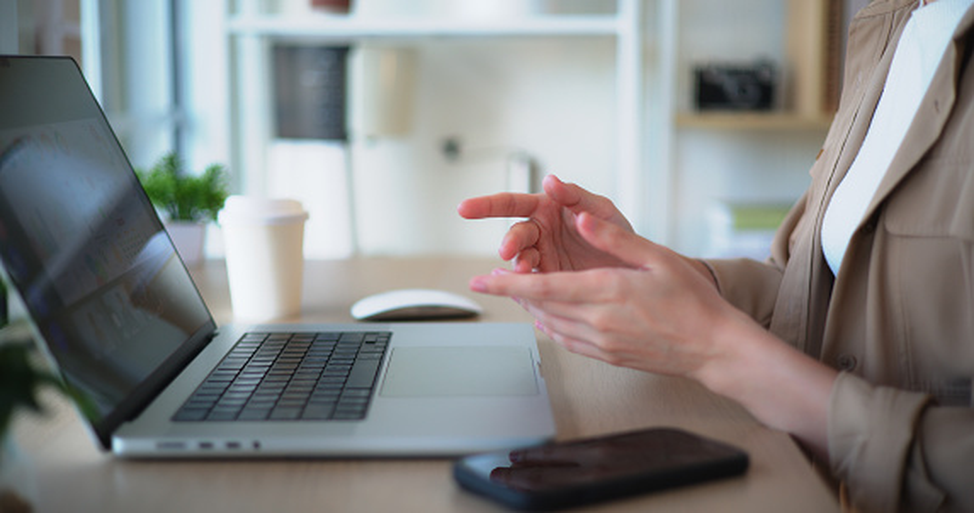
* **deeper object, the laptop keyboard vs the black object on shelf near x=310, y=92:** black object on shelf
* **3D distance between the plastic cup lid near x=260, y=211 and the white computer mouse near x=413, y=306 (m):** 0.16
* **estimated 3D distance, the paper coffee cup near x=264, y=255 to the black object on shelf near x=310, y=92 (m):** 1.29
